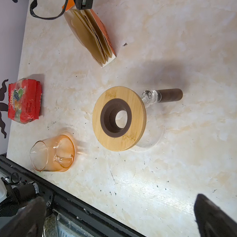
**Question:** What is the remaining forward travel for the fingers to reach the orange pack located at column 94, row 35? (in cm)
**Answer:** Approx. 35.6 cm.

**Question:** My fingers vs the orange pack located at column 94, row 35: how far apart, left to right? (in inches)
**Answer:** 2.2 in left, approximately.

